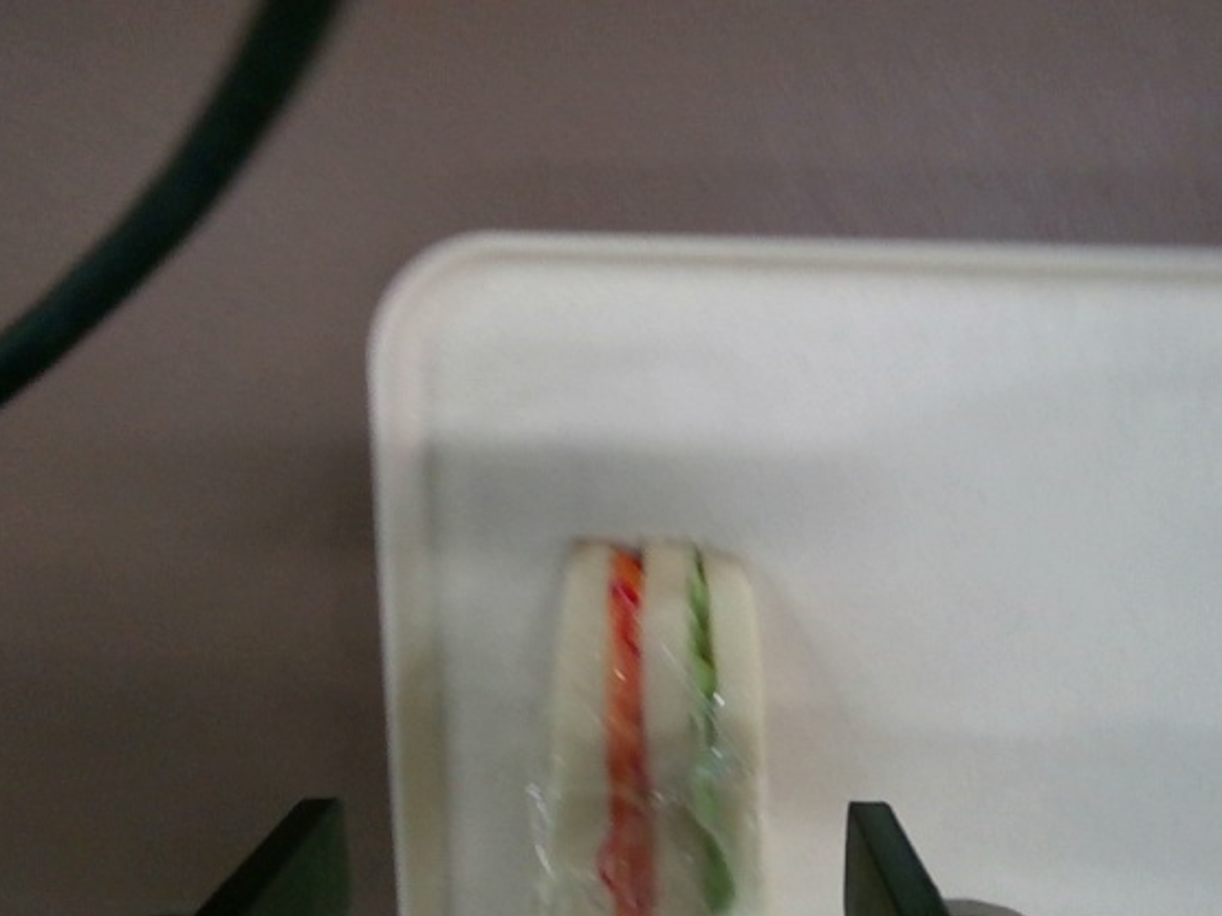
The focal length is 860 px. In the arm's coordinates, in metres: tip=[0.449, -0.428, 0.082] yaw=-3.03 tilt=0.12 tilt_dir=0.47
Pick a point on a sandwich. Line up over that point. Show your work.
Sandwich: at (650, 793)
Spot straight below the gripper: (623, 754)
Offset right in the image ≈ 0.006 m
Offset up in the image ≈ -0.008 m
Image right, in the arm's axes = (cos(yaw), sin(yaw)) = (cos(-3.03), sin(-3.03)) = (-0.994, -0.111)
Image up, in the arm's axes = (-sin(yaw), cos(yaw)) = (0.111, -0.994)
Move = offset right × image right + offset up × image up = 0.006 × (-0.994, -0.111) + (-0.008) × (0.111, -0.994) = (-0.007, 0.007) m
New position = tip + move = (0.449, -0.428) + (-0.007, 0.007) = (0.442, -0.421) m
Distance to move = √((-0.007)² + 0.007²) = 0.010 m
Lined up already (within 0.02 m)? 0.010 < 0.02, so yes
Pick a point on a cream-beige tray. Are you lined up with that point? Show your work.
Cream-beige tray: at (1013, 551)
Spot straight below the gripper: (623, 754)
Offset right in the image ≈ 0.094 m
Offset up in the image ≈ 0.035 m
Image right, in the arm's axes = (cos(yaw), sin(yaw)) = (cos(-3.03), sin(-3.03)) = (-0.994, -0.111)
Image up, in the arm's axes = (-sin(yaw), cos(yaw)) = (0.111, -0.994)
Move = offset right × image right + offset up × image up = 0.094 × (-0.994, -0.111) + 0.035 × (0.111, -0.994) = (-0.090, -0.045) m
New position = tip + move = (0.449, -0.428) + (-0.090, -0.045) = (0.359, -0.473) m
Distance to move = √((-0.090)² + (-0.045)²) = 0.101 m
Lined up (within 0.02 m)? 0.101 ≥ 0.02, so no
